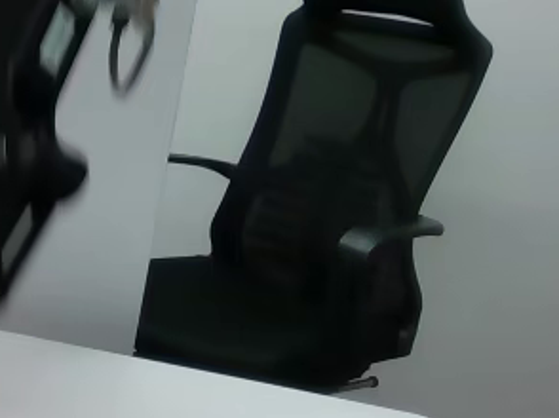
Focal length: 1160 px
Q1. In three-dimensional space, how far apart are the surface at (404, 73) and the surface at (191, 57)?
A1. My estimate is 54.5 cm.

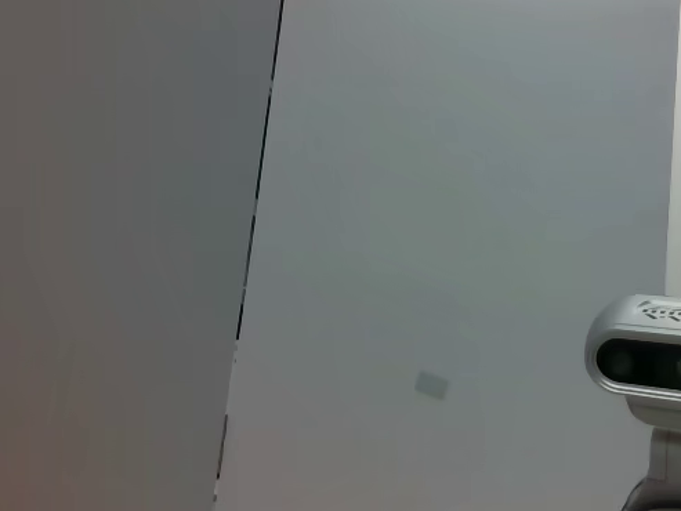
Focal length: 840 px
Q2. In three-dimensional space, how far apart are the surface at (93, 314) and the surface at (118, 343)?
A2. My estimate is 4.1 cm.

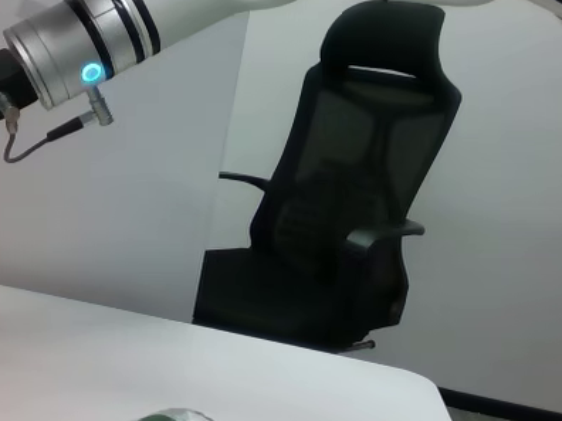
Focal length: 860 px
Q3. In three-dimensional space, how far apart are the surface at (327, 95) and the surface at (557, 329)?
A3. My estimate is 107.9 cm.

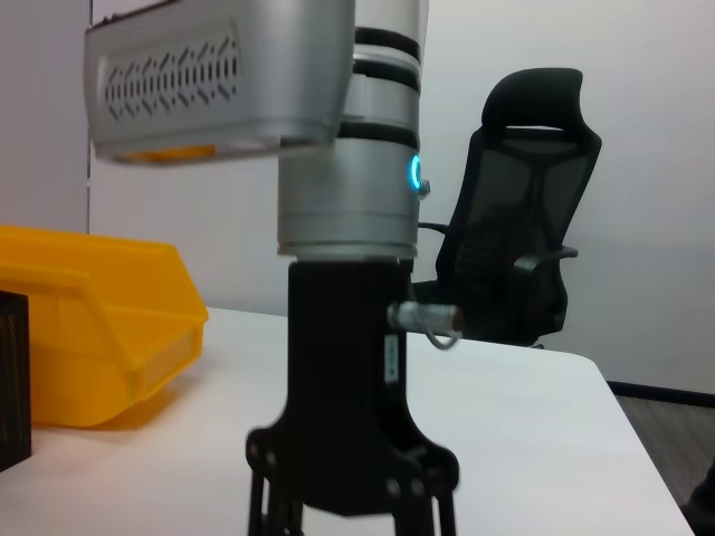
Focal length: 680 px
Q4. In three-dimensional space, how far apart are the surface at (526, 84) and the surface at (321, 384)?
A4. My estimate is 212.6 cm.

